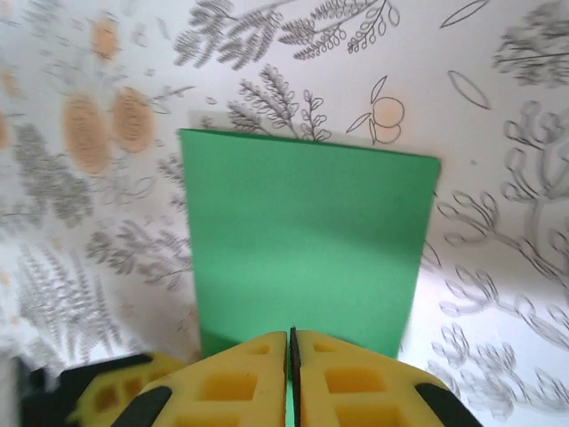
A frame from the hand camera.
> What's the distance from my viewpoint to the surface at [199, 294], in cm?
about 16.8cm
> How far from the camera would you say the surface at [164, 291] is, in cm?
about 18.5cm
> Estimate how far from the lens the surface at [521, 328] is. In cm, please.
about 9.9cm
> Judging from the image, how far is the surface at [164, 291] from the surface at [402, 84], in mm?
about 153mm
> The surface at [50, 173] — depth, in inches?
about 8.5in
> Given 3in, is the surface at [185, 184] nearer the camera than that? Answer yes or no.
no
